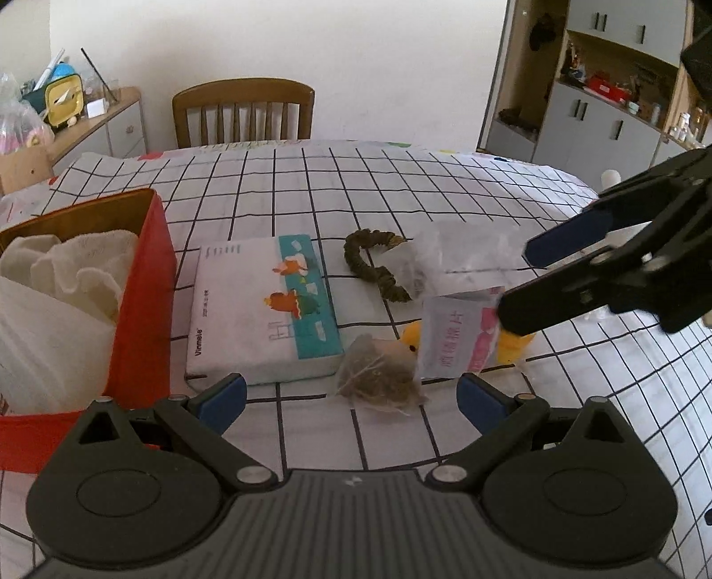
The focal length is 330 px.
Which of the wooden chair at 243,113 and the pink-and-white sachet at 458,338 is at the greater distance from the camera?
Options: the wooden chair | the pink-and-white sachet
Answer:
the wooden chair
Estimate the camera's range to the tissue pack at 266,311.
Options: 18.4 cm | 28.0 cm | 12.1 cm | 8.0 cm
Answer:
18.4 cm
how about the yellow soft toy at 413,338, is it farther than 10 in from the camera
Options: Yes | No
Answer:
No
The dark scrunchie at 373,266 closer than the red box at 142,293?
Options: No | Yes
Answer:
No
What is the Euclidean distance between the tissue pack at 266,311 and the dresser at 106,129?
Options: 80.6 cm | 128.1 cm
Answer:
80.6 cm
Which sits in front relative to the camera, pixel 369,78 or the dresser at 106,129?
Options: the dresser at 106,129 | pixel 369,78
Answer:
the dresser at 106,129
